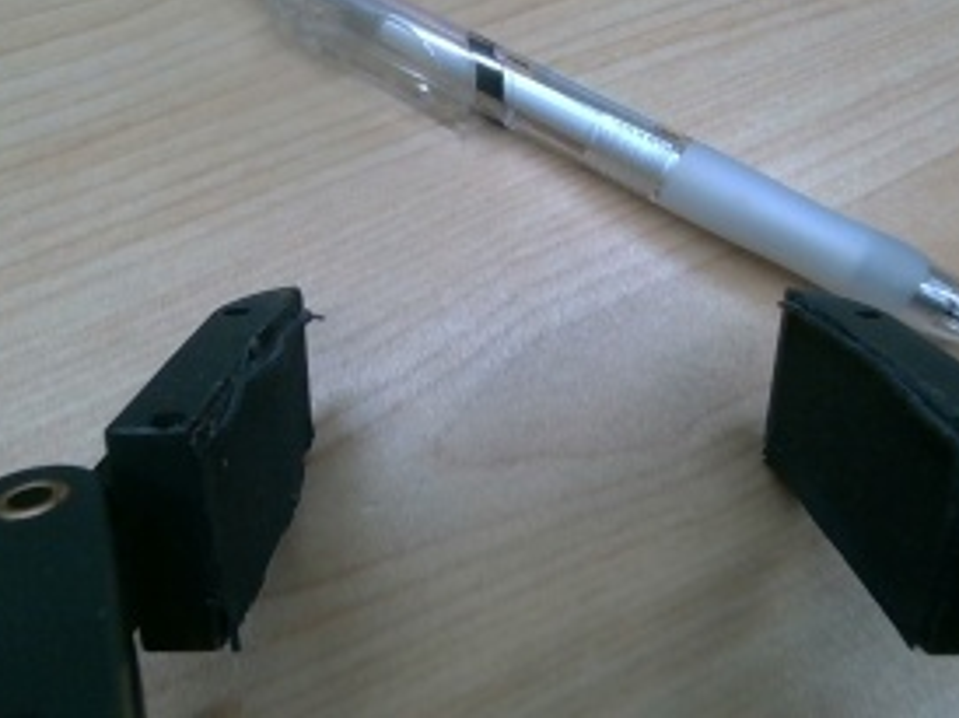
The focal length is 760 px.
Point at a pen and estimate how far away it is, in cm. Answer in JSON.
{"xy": [463, 78], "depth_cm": 13.1}
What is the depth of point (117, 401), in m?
0.11
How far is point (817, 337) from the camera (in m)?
0.08
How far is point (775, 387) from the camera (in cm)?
9.1
